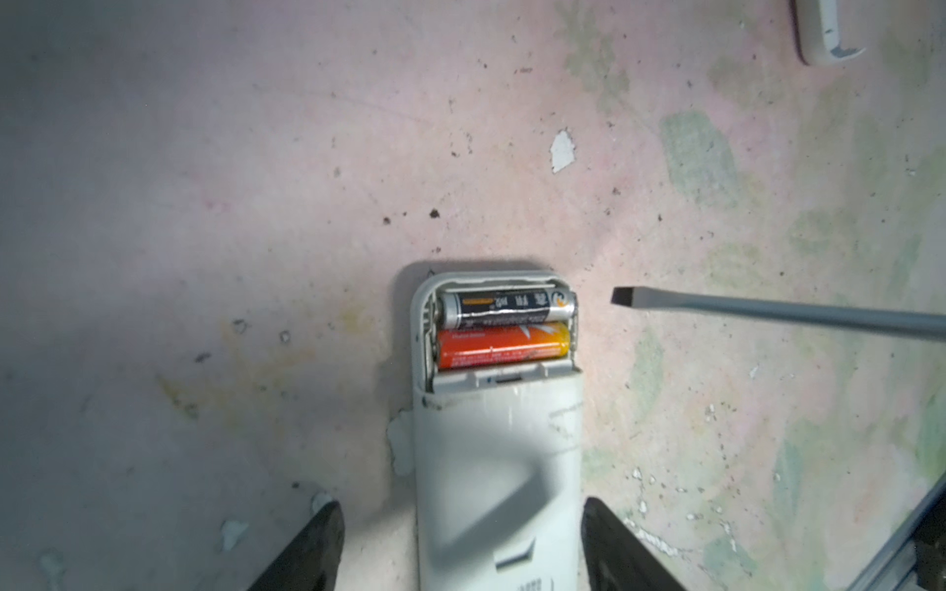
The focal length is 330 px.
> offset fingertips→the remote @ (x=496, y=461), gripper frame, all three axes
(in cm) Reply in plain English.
Roughly 1.1 centimeters to the right, 1.2 centimeters up and 0.7 centimeters forward.
